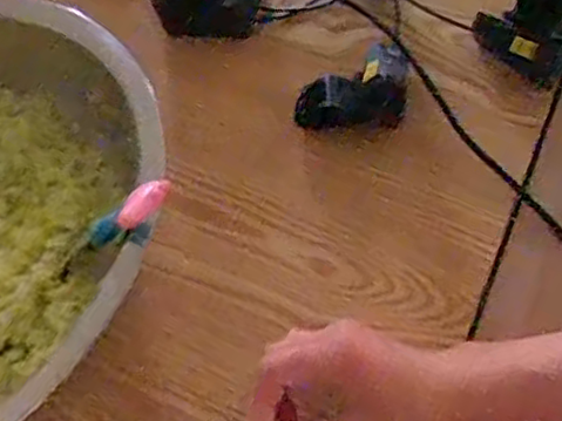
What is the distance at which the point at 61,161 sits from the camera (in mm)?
576

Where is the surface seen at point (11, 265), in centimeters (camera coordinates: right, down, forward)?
(-17.1, 3.2, 51.6)

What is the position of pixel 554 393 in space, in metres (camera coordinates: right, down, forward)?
(0.157, 0.103, 0.435)

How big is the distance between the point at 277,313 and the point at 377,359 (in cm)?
10.2

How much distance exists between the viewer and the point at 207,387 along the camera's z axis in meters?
0.513

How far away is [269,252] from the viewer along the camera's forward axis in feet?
1.778

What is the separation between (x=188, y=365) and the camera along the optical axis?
1.714 ft

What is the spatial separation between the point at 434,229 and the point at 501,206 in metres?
0.050

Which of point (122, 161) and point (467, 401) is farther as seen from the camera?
point (122, 161)

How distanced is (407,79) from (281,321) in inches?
7.73

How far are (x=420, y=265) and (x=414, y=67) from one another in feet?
0.494

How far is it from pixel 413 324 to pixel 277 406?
11.6cm

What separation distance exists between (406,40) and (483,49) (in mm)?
64

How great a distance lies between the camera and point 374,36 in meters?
0.597

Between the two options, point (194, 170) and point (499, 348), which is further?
point (194, 170)

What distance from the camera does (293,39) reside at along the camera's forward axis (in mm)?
616

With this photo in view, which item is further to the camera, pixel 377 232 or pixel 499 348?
pixel 377 232

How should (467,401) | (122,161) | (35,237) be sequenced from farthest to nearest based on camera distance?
1. (122,161)
2. (35,237)
3. (467,401)

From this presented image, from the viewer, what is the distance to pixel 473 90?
578mm

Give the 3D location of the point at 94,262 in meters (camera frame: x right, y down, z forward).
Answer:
(-0.118, 0.030, 0.513)

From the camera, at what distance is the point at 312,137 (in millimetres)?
568

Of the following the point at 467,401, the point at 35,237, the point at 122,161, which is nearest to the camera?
the point at 467,401

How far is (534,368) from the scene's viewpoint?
1.430ft
